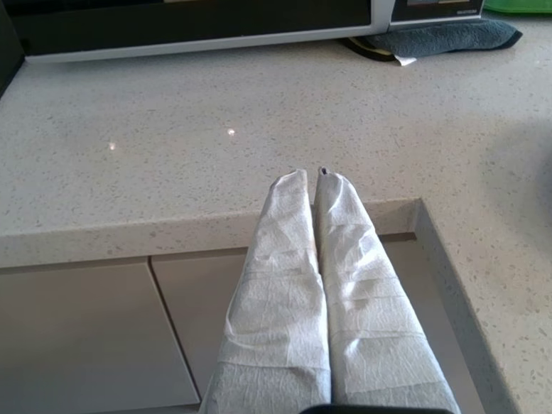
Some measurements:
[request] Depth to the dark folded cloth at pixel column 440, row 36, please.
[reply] 0.496 m
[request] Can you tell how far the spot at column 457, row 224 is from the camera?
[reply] 0.331 m
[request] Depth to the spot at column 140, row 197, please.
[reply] 0.363 m
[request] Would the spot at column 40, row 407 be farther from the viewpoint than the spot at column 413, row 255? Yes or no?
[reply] yes
